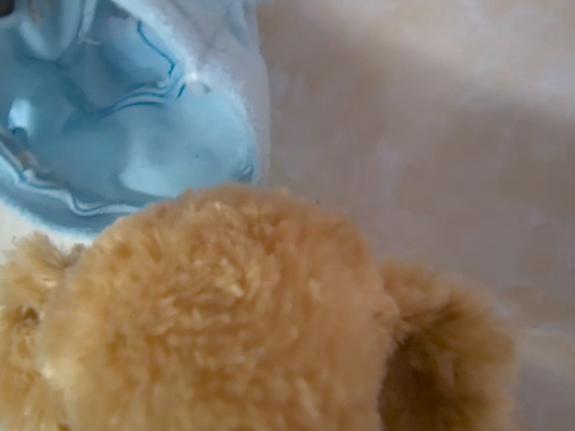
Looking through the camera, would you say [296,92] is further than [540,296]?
Yes

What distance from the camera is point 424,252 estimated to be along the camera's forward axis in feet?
0.563

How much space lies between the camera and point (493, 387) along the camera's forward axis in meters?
0.088

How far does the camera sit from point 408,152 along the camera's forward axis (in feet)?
0.571

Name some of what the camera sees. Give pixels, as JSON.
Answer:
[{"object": "teddy bear", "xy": [227, 355]}]

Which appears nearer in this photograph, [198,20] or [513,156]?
[198,20]

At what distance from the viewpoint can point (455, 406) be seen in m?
0.088

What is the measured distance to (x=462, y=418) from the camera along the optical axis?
0.285 feet

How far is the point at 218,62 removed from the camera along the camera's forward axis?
0.101 meters

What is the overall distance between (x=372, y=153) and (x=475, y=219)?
49 mm

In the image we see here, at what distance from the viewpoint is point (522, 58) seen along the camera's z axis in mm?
167

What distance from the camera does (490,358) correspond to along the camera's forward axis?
9.0 centimetres

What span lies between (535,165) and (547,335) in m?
0.064

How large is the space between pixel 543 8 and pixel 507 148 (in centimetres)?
5.3

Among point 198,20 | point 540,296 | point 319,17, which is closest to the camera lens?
point 198,20

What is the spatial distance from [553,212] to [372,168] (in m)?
0.069

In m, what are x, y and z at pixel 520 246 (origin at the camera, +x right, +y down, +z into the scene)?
(0.091, 0.012, 0.165)

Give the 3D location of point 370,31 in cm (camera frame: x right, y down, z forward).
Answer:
(3.6, -8.0, 17.9)
